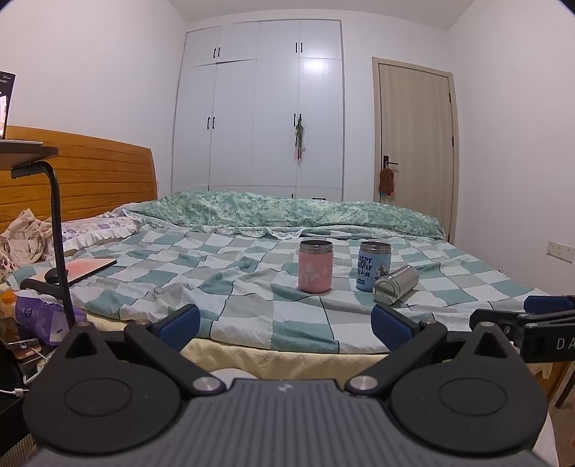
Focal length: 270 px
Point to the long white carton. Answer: I'd need a view that shows the long white carton, and this one doesn't.
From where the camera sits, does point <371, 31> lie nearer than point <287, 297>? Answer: Nope.
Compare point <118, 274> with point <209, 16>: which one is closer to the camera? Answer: Point <118, 274>.
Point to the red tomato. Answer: This photo doesn't show any red tomato.
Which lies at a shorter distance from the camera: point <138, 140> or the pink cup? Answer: The pink cup.
